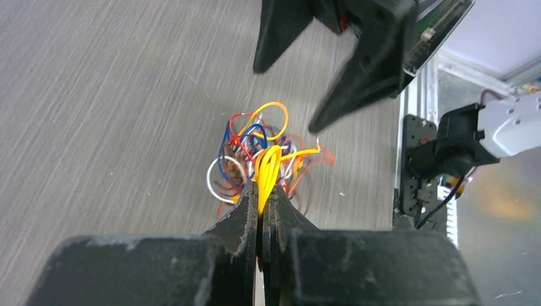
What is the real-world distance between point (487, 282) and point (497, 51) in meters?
0.485

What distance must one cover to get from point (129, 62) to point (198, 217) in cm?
27.0

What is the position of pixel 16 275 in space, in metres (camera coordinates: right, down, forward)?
(-0.291, 0.140, 0.315)

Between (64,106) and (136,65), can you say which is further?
(136,65)

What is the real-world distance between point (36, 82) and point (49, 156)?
115 mm

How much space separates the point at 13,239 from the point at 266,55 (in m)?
0.364

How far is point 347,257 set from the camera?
0.032 metres

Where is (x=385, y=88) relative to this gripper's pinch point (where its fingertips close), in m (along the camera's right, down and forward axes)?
(0.094, -0.070, 0.069)

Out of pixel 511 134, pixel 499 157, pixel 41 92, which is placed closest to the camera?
pixel 511 134

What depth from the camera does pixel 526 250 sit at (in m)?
0.509

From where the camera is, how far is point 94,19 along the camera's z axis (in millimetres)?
443

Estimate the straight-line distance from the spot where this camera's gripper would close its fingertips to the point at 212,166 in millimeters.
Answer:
276

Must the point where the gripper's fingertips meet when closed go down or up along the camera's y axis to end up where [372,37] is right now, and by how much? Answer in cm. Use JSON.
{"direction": "up", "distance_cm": 8.9}

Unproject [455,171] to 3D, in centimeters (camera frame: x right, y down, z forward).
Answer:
(27.4, 2.6, 40.4)

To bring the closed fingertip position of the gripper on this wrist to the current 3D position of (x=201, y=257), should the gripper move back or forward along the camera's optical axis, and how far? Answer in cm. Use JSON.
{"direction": "back", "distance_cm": 11.7}

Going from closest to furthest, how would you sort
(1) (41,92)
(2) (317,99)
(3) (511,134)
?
(3) (511,134)
(1) (41,92)
(2) (317,99)

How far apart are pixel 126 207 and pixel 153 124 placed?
0.125 m

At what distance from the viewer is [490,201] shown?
52.8cm

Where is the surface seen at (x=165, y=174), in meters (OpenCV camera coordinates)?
(-0.150, 0.031, 0.393)

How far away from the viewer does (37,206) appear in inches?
13.42

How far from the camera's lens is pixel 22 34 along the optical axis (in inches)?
15.98

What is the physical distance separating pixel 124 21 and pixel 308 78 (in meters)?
0.330

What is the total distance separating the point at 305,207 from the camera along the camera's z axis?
0.430m

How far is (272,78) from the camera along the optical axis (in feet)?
1.620

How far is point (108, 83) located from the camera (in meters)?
0.415

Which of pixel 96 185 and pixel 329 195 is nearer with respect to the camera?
pixel 96 185
